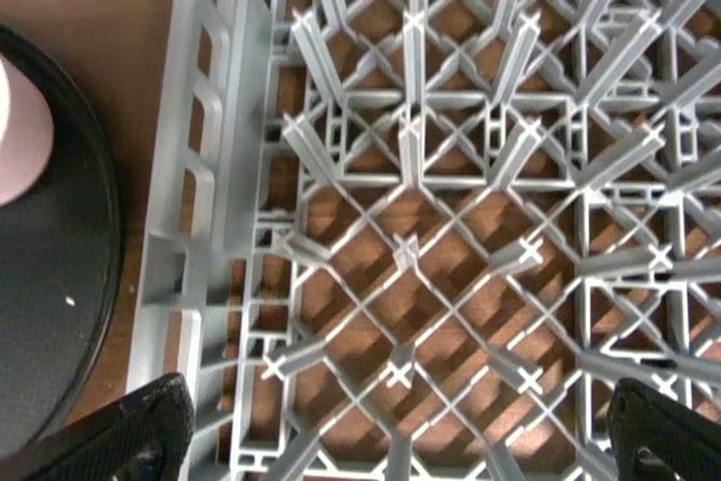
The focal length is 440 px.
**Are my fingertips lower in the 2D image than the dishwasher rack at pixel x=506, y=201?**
yes

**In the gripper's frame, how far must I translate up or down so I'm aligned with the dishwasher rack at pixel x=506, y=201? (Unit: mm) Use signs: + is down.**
22

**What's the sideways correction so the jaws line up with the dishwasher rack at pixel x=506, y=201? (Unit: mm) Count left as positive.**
-71

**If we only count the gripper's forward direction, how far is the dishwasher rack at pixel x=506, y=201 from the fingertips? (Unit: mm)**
193

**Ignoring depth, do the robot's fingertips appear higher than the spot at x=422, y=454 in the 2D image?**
yes

